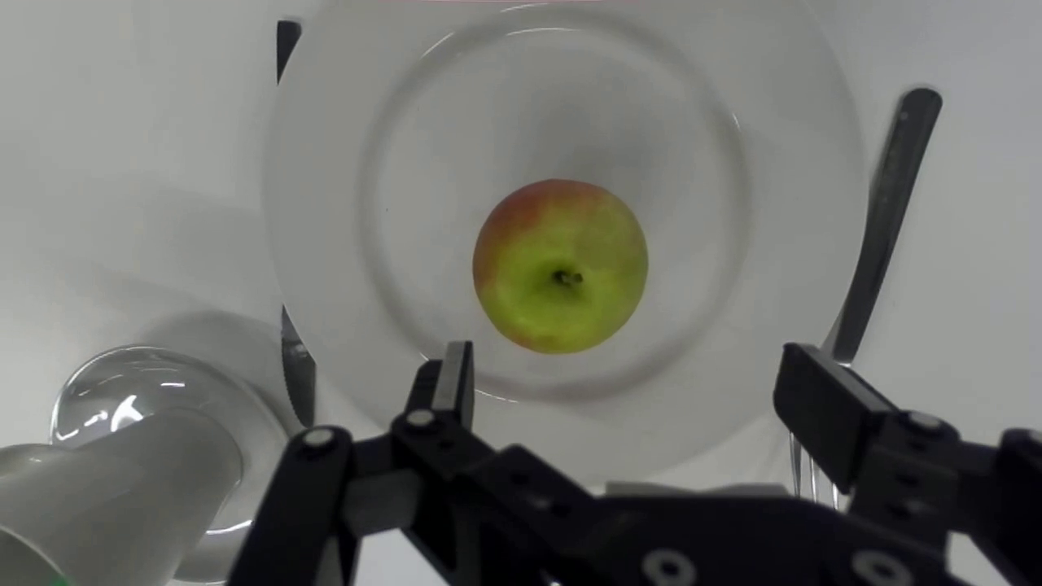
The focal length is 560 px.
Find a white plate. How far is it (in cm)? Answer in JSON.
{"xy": [326, 163], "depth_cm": 25.8}
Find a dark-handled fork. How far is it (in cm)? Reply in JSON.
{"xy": [888, 212], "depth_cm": 24.5}
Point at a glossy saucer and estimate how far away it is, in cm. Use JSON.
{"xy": [105, 399], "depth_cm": 29.7}
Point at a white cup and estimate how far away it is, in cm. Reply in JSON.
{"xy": [137, 480], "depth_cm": 24.5}
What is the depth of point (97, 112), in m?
0.28
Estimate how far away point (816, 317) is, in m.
0.25
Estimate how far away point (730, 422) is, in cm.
26.0
